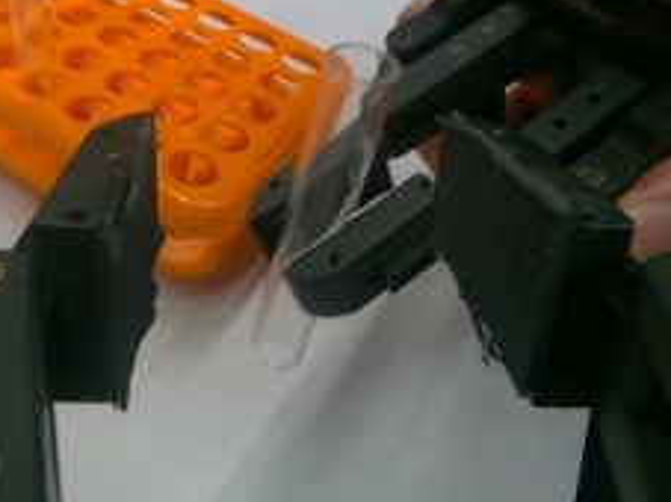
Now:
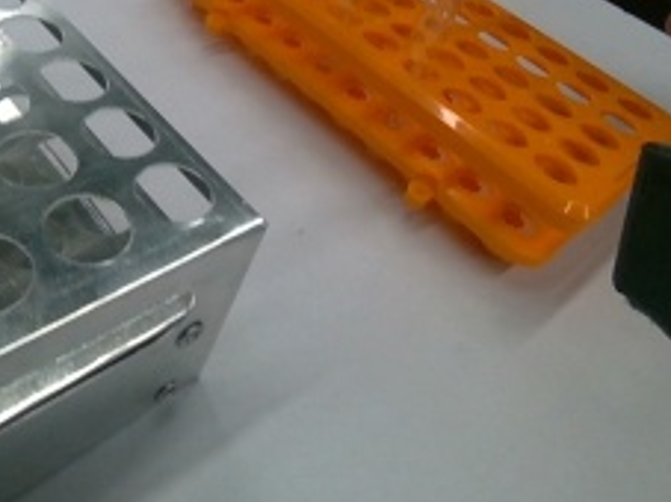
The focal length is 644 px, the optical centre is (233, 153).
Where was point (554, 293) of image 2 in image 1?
[242, 286]
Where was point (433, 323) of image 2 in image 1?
hidden
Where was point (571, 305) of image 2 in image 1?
[260, 294]
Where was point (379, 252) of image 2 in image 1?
hidden
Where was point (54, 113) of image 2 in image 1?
out of view
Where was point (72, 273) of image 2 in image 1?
out of view
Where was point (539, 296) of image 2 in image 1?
[225, 295]
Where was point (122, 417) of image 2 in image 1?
out of view
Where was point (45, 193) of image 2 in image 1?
out of view
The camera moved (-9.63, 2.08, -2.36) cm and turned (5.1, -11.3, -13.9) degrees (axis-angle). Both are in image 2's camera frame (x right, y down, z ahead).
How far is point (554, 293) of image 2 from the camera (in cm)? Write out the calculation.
Match in image 1: (242, 286)
Lens distortion: small
Corrected for the turn = (242, 286) rotated by (-5.1, 11.3, 13.9) degrees = (330, 364)
Disparity in x = 330 − 554 = -224 px
Pixels from centre = 330 − 233 = 97 px
Depth = (focal length × move right − pixels from centre × move ahead) / disparity = (644 × (-9.63) − 97 × (-2.36)) / (-224) = (-6201.72 − (-228.92)) / (-224) = -5972.8 / (-224) = 26.7 cm
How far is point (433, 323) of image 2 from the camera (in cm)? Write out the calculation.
Match in image 1: hidden, so can't triangulate
Estimated depth ≈ 23.8 cm
